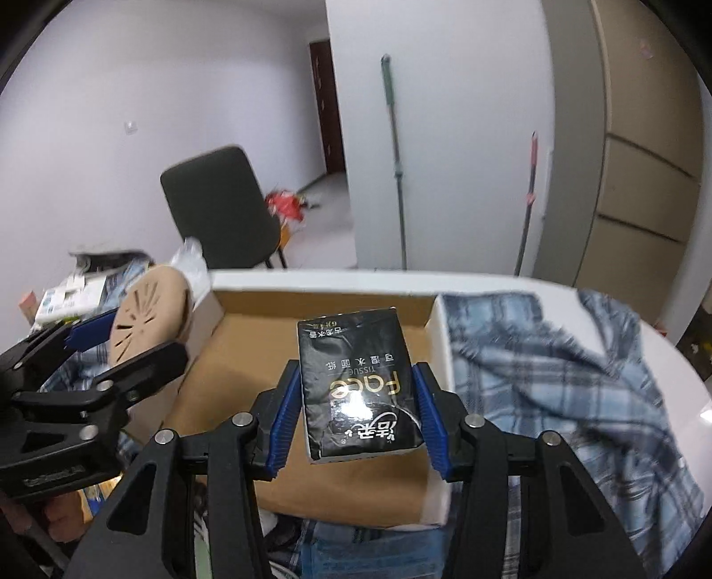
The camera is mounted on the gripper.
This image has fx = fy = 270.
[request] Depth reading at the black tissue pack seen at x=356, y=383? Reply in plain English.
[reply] Judging by eye, the black tissue pack seen at x=356, y=383 is 106 mm from the camera.
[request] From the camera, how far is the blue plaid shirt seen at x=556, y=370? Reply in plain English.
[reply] The distance between the lens and the blue plaid shirt seen at x=556, y=370 is 170 mm.
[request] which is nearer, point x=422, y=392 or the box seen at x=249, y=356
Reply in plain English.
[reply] Between point x=422, y=392 and the box seen at x=249, y=356, the one that comes first in depth is point x=422, y=392.
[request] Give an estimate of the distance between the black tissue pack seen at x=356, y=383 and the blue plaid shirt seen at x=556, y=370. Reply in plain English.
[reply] The straight-line distance between the black tissue pack seen at x=356, y=383 and the blue plaid shirt seen at x=556, y=370 is 176 mm.
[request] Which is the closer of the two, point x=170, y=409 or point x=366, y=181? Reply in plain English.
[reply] When point x=170, y=409 and point x=366, y=181 are compared by distance to the camera, the closer is point x=170, y=409.
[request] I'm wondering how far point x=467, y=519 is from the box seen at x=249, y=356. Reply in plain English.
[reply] The actual distance between the box seen at x=249, y=356 and point x=467, y=519 is close to 243 mm.
